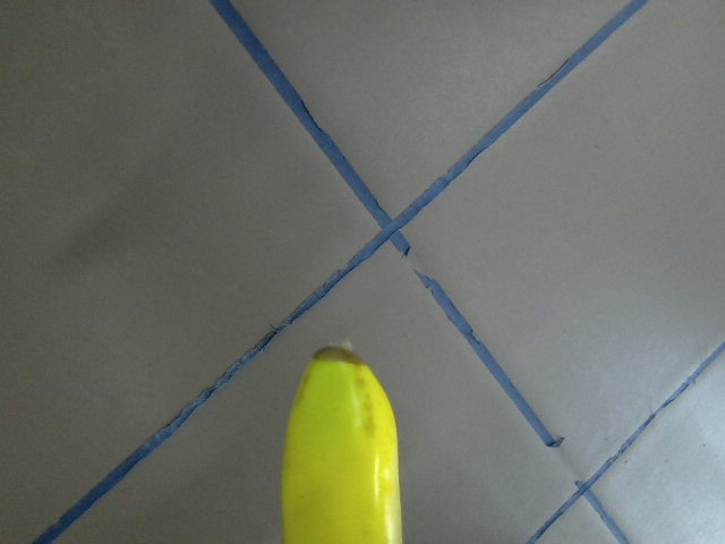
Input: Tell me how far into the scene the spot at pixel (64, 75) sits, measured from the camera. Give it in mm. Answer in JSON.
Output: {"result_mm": 288}
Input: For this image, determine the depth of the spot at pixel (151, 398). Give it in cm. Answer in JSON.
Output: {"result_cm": 36.0}
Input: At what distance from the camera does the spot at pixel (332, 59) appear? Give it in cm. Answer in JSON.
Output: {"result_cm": 34.1}
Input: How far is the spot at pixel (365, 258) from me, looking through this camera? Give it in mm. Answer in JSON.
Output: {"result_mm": 392}
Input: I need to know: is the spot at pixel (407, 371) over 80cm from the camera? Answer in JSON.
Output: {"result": false}
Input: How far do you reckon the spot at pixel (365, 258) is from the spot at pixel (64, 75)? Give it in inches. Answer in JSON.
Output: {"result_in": 8.6}
